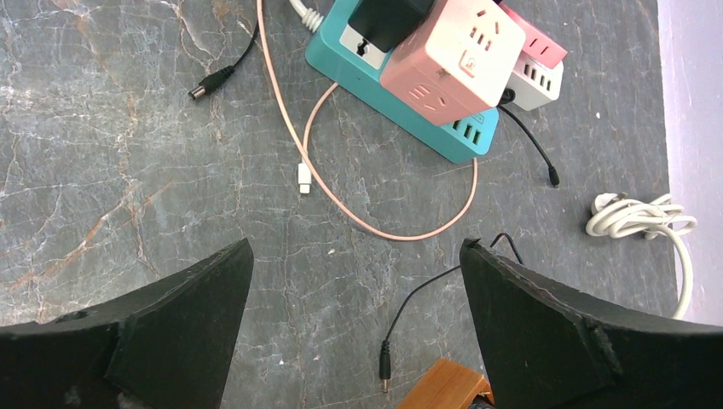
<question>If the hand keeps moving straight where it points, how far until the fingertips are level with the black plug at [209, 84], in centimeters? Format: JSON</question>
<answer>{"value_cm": 12.5}</answer>
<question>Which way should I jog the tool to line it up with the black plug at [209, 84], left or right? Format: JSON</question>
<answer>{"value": "left"}</answer>
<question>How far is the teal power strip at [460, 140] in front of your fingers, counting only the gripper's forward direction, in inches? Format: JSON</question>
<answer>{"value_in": 5.4}</answer>
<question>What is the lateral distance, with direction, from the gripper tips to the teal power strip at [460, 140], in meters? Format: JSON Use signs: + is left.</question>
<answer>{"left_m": -0.080}</answer>
